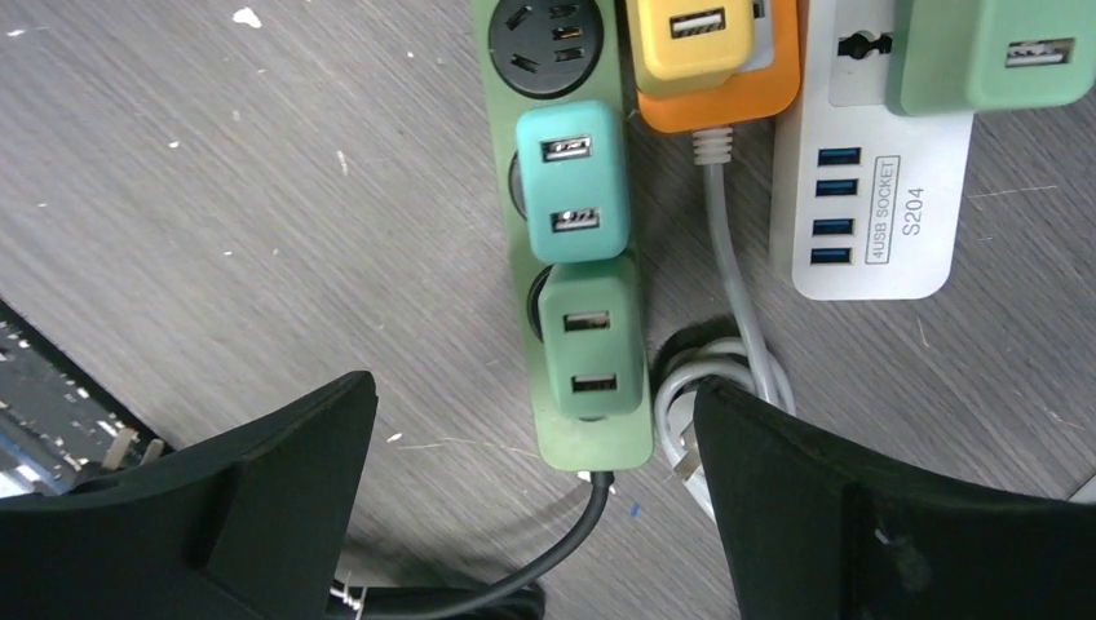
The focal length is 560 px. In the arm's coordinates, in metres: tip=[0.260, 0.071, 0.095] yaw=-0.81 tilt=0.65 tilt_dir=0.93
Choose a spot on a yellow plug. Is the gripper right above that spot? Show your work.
Yellow plug: at (690, 32)
Spot straight below the gripper: (534, 372)
Error right in the picture ≈ 0.038 m
Error up in the picture ≈ 0.087 m
Picture right, in the arm's axes = (cos(yaw), sin(yaw)) = (cos(-0.81), sin(-0.81)) = (0.689, -0.724)
Picture up, in the arm's axes = (-sin(yaw), cos(yaw)) = (0.724, 0.689)
Move = error right · picture right + error up · picture up = 0.038 · (0.689, -0.724) + 0.087 · (0.724, 0.689) = (0.089, 0.032) m
Target = tip + move = (0.260, 0.071) + (0.089, 0.032) = (0.349, 0.103) m
Distance to move = √(0.089² + 0.032²) = 0.095 m
Lined up (within 0.02 m)? 0.095 ≥ 0.02, so no
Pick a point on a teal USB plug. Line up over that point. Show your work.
Teal USB plug: at (569, 132)
Spot straight below the gripper: (534, 372)
Error right in the picture ≈ 0.010 m
Error up in the picture ≈ 0.064 m
Picture right, in the arm's axes = (cos(yaw), sin(yaw)) = (cos(-0.81), sin(-0.81)) = (0.689, -0.724)
Picture up, in the arm's axes = (-sin(yaw), cos(yaw)) = (0.724, 0.689)
Move = error right · picture right + error up · picture up = 0.010 · (0.689, -0.724) + 0.064 · (0.724, 0.689) = (0.053, 0.037) m
Target = tip + move = (0.260, 0.071) + (0.053, 0.037) = (0.313, 0.108) m
Distance to move = √(0.053² + 0.037²) = 0.065 m
Already lined up (within 0.02 m)? 0.065 ≥ 0.02, so no
